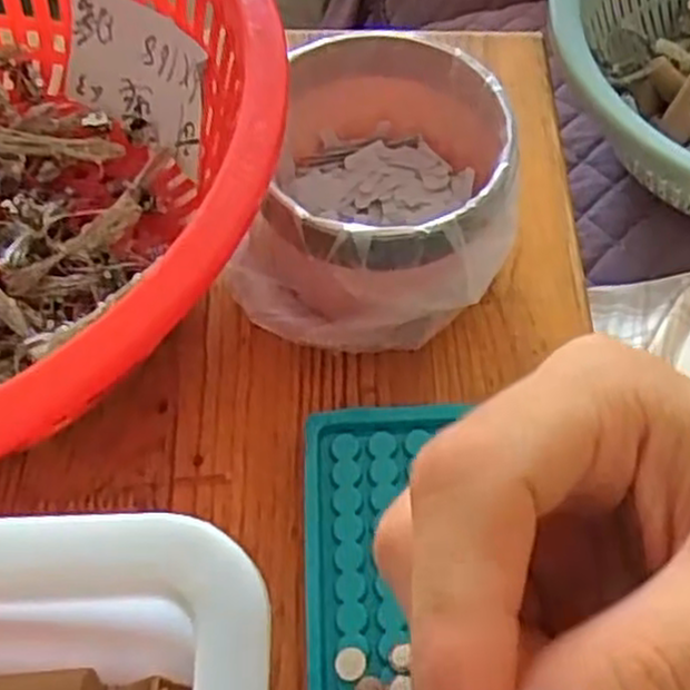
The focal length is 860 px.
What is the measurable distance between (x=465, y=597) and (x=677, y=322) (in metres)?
0.353

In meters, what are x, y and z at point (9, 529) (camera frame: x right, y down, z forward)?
(-0.089, 0.049, 0.240)

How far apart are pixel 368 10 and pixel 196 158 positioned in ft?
1.262

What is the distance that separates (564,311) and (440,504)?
30.9cm

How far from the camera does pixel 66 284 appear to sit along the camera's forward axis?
0.396 meters

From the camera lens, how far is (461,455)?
0.119 m

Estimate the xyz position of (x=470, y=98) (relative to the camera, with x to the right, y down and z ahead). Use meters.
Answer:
(0.058, -0.113, 0.385)

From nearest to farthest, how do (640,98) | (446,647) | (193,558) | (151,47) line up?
(446,647) < (193,558) < (151,47) < (640,98)

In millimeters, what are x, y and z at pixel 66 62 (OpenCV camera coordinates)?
(-151, -154, 469)

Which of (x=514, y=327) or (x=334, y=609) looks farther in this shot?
(x=514, y=327)

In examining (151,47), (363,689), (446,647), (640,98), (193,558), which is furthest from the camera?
(640,98)

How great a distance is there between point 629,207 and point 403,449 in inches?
10.75

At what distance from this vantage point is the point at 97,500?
1.213ft

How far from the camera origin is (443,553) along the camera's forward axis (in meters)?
0.115

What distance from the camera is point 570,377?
5.22 inches

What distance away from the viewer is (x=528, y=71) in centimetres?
48.2

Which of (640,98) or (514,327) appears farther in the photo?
(640,98)

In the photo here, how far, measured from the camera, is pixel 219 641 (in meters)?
0.231

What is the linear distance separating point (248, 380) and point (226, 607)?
0.172 m

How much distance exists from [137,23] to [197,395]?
188 mm

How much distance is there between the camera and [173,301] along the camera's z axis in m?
0.285

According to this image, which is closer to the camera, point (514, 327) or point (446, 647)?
point (446, 647)

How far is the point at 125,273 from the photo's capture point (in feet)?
1.237
